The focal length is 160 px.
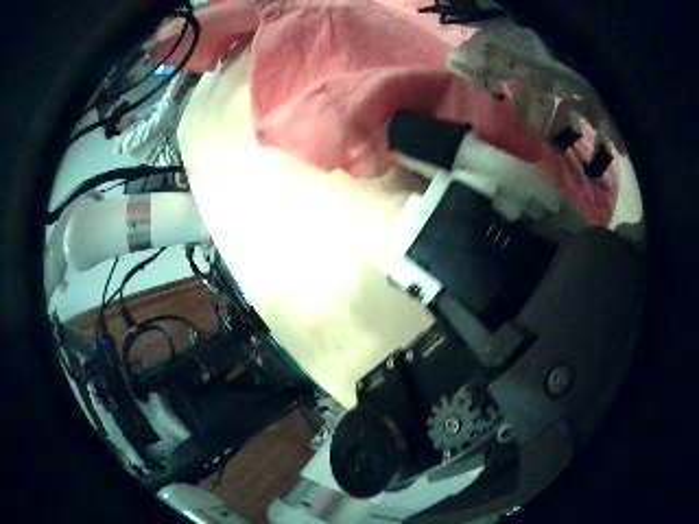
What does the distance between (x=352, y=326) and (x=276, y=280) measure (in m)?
0.070

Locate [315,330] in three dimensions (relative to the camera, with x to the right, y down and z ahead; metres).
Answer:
(-0.022, 0.055, 0.116)

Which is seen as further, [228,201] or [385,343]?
[228,201]

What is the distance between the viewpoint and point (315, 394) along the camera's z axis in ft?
0.692

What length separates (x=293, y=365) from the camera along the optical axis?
222 mm

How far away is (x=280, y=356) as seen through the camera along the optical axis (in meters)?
0.233

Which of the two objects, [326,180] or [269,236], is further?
[269,236]

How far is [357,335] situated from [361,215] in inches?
2.91

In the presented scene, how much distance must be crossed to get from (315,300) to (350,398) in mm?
99

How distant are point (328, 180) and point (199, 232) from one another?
287 millimetres

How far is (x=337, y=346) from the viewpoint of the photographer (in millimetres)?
109

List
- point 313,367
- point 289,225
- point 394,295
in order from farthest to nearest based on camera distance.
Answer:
point 313,367
point 289,225
point 394,295

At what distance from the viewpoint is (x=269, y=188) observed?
111 millimetres

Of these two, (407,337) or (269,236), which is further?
(269,236)

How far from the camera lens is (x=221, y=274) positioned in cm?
28.0

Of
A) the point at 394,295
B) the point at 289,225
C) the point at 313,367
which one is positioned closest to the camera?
the point at 394,295

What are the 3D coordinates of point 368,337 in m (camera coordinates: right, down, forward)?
(0.015, 0.050, 0.096)

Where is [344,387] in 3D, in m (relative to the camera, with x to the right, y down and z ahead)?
(0.000, 0.111, 0.117)

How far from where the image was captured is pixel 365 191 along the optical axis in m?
0.080

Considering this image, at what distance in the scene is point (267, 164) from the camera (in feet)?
0.354

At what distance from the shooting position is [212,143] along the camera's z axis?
0.149 m

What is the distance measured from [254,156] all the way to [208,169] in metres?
0.118
